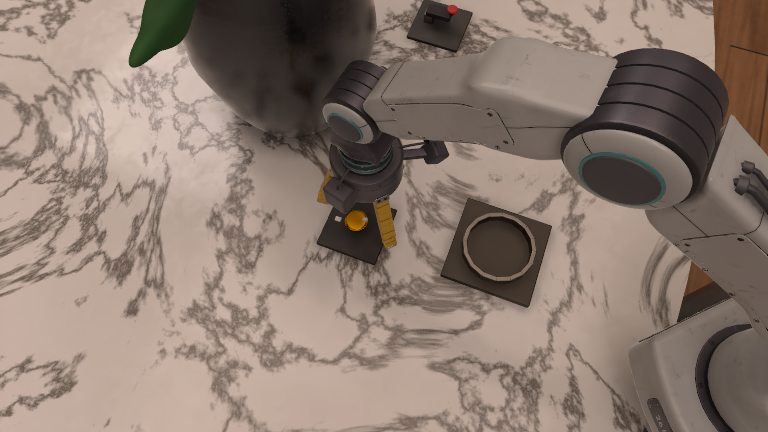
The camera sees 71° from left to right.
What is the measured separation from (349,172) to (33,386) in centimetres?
57.4

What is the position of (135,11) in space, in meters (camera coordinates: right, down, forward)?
(-0.486, -0.400, 1.058)

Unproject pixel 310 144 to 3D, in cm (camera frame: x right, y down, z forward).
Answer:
(-12.7, -12.3, 93.5)

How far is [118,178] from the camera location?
35.93 inches

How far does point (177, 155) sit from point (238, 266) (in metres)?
0.236

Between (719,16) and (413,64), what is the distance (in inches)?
81.46

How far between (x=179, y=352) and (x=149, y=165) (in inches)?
12.91

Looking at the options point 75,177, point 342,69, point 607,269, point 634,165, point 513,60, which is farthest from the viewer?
point 75,177

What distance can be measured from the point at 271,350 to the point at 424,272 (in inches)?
10.14

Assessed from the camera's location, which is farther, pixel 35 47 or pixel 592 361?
pixel 35 47

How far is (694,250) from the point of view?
0.414m

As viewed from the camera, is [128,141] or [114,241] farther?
[128,141]

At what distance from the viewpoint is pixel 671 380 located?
24.94 inches

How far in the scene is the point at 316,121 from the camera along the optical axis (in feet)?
2.865

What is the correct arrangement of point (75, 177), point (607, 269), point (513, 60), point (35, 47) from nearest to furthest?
point (513, 60) → point (607, 269) → point (75, 177) → point (35, 47)

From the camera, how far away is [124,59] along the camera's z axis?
1012mm

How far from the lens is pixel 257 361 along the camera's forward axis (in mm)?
791

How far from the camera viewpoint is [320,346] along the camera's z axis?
79.8 cm

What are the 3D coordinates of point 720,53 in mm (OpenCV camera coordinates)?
(1216, -587, 1956)

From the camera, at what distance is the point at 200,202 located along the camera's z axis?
2.931 ft

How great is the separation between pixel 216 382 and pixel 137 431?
12.2cm

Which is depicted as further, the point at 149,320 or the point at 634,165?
the point at 149,320

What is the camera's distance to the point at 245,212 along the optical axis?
0.885 m
